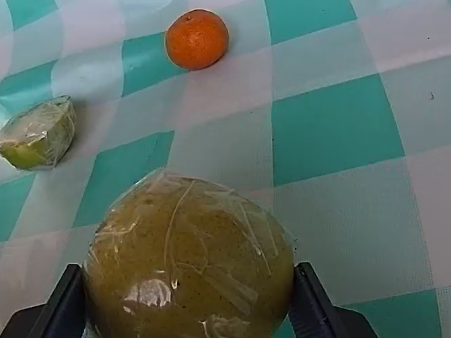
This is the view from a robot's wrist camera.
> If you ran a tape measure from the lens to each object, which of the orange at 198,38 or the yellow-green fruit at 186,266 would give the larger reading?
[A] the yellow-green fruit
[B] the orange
[B] the orange
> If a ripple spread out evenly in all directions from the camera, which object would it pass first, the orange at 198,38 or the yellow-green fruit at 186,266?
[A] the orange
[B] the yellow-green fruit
[B] the yellow-green fruit
